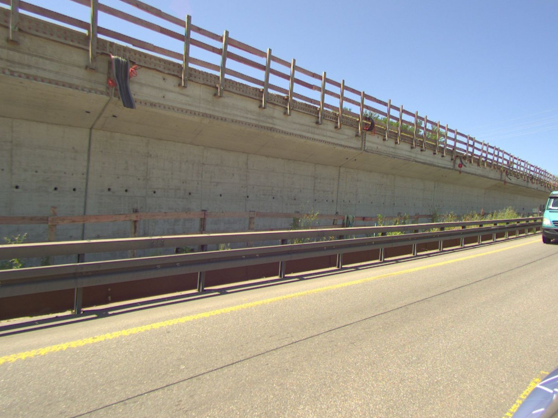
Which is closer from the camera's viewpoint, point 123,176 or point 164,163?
point 123,176

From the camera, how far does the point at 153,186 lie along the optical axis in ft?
31.7

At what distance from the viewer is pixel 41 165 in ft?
25.3

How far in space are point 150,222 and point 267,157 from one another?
4.73m

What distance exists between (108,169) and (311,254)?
5278 millimetres

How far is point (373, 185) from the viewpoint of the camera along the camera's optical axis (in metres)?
17.7

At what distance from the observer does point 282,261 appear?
7.73 m

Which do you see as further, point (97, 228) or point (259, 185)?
point (259, 185)

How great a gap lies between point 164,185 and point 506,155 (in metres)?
27.8

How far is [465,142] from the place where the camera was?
22.8m

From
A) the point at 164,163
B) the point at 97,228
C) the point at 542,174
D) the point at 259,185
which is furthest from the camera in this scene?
the point at 542,174

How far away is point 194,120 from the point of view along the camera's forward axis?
949 centimetres

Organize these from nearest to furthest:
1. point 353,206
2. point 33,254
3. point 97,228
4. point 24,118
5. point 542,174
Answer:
point 33,254
point 24,118
point 97,228
point 353,206
point 542,174

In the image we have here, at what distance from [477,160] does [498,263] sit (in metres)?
16.6

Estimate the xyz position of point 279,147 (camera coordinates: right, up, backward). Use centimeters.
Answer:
(-1, 198, -1242)

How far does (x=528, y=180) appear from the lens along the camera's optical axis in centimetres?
3592

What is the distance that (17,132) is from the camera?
290 inches

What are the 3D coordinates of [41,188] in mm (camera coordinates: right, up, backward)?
(-5224, 432, -7740)

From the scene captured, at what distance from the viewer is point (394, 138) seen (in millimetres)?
16762

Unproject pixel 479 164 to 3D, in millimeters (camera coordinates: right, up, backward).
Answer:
(13020, 2807, -25168)

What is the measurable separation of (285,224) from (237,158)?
314cm

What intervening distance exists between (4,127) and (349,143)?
36.0 feet

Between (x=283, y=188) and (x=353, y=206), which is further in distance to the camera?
(x=353, y=206)
